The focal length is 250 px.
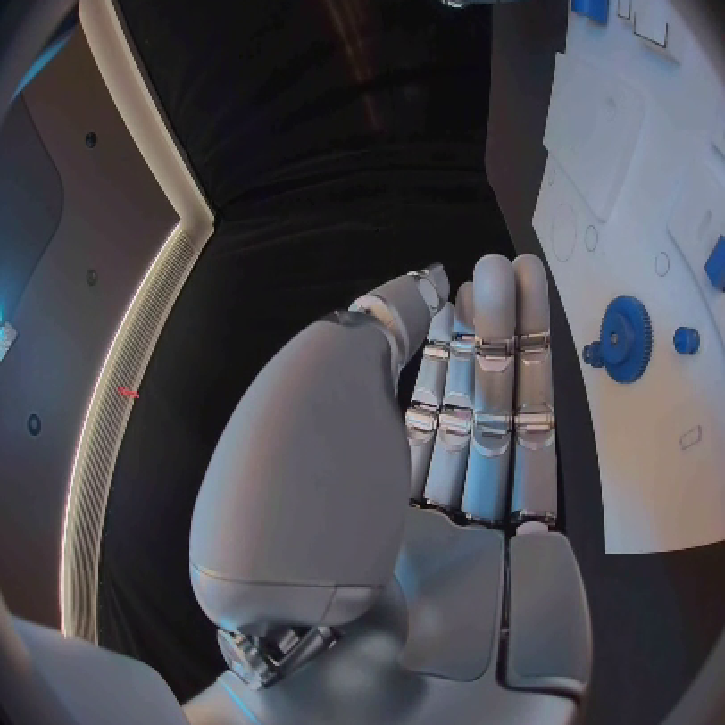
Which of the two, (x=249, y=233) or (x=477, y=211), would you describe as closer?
(x=477, y=211)

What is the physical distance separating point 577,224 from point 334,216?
106.9 centimetres

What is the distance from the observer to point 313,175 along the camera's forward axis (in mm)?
1197

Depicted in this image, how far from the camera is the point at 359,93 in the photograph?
81.2 centimetres

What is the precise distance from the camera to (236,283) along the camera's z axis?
1.150m

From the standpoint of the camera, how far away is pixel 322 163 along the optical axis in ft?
3.733

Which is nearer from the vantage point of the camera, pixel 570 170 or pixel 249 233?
pixel 570 170

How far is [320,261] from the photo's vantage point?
3.305ft

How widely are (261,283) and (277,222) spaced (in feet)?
1.173

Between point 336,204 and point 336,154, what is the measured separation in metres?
0.229

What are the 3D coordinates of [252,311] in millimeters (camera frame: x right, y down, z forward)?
(-495, -183, 1031)

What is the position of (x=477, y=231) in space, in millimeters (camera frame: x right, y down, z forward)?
(447, -415, 837)

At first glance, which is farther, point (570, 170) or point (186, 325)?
point (186, 325)

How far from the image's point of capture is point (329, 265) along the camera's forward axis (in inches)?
38.72

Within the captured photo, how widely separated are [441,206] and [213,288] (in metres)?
1.230

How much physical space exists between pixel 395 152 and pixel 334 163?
327 millimetres

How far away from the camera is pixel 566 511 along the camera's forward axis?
22.9 cm

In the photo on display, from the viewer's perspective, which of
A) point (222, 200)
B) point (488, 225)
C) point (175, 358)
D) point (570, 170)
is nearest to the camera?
point (570, 170)

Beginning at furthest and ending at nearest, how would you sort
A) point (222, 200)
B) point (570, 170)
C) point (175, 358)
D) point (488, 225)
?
point (222, 200) > point (175, 358) > point (488, 225) > point (570, 170)

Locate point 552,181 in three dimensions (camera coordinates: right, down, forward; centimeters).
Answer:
(25.0, -19.6, 22.8)

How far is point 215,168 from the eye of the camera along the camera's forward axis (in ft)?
4.268

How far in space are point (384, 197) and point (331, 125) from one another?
1.351 feet

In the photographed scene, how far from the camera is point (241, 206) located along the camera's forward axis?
1.440 metres
